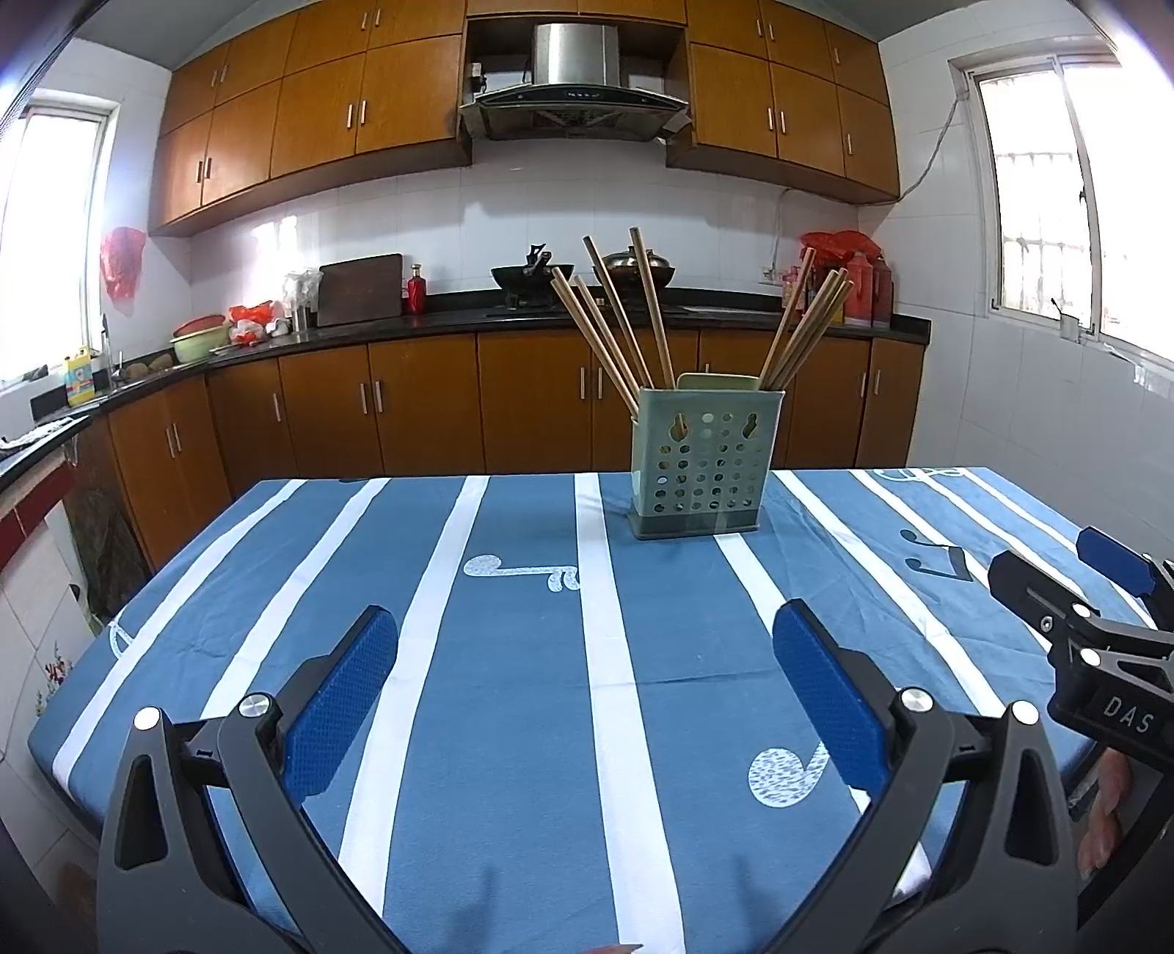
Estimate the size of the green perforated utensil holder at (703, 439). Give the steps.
Physical size ≈ 15.7 cm
Edge pixels: (702, 534), (710, 374)
Size in the image = √((710 − 702)² + (534 − 374)²) = 160 px
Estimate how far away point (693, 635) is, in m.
0.300
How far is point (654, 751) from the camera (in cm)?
21.2
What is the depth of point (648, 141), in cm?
166.9
